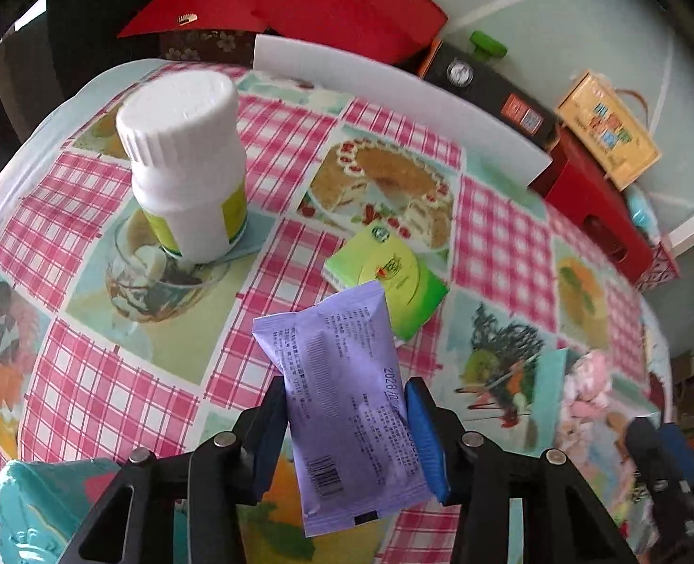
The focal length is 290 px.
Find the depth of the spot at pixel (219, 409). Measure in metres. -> 0.131 m
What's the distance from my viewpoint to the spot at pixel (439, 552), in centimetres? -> 11.7 cm
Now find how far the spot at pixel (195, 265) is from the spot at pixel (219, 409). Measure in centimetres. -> 8.6 cm
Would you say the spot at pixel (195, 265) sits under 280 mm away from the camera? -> yes
